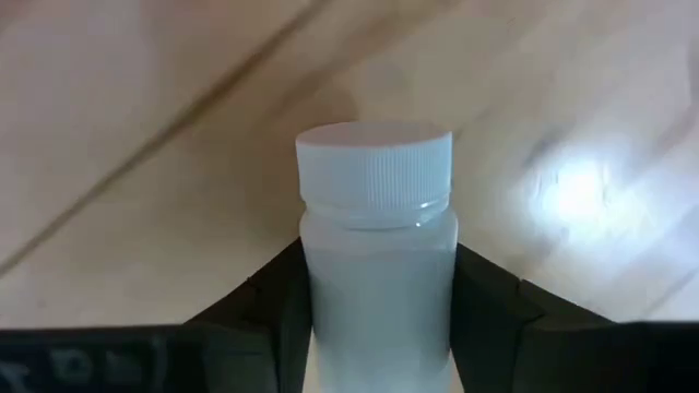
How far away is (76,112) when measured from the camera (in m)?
0.08

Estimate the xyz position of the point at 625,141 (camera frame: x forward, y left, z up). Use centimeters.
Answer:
(13.7, -10.8, 2.1)

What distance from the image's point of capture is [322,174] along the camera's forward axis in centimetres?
7.4

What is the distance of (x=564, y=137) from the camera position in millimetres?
126

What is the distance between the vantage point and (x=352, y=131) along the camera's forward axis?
0.09 metres

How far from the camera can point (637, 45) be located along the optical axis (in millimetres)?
121

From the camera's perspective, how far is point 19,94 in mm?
73

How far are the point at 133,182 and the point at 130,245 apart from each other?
0.057 feet

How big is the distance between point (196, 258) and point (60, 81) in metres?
0.05

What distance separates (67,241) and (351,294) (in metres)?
0.07

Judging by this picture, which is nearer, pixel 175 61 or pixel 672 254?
pixel 175 61

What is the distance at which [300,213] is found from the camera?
0.10m

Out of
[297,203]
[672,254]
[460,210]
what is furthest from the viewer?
[672,254]

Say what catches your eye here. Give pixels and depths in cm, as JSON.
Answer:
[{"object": "ribbed cap", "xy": [375, 164], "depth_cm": 7.0}]

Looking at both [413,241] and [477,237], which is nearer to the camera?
[413,241]

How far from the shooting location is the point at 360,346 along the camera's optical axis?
3.18 inches

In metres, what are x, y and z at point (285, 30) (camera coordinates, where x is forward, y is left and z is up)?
(0.085, 0.015, 0.039)

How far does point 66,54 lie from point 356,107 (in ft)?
0.22
